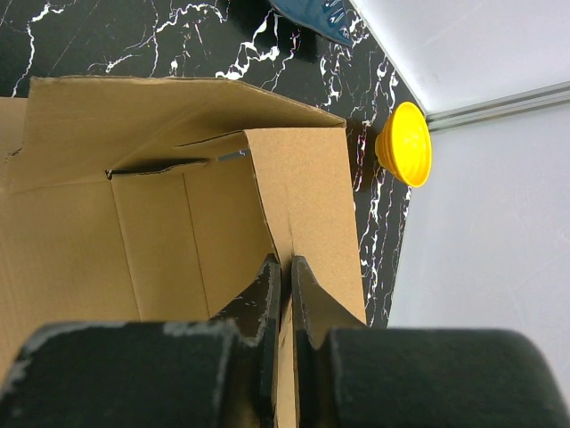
Input: To get rid of the part of the box at column 151, row 192 with a single half-width crop, which side should I cut away, right or left?
Output: left
Input: If you push the yellow bowl at column 404, row 142 toward the centre of the photo, on which side of it are you, left or right?
Output: right
